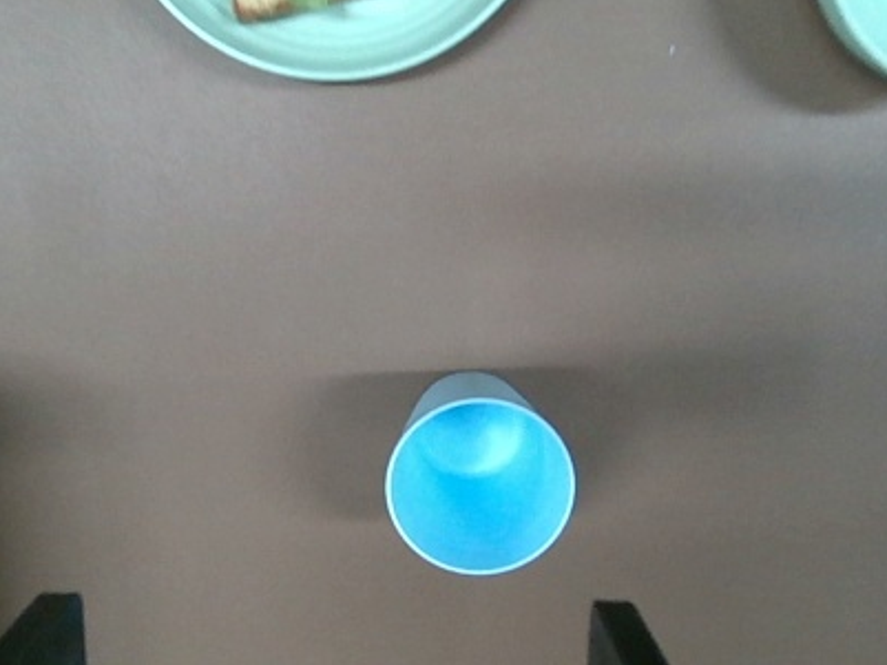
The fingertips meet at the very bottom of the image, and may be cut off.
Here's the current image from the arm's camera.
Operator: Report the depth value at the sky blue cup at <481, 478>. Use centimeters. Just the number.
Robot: 43
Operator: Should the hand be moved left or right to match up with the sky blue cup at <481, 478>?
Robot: right
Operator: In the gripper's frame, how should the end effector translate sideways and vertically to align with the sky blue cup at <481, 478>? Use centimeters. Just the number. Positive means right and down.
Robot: [5, 4]
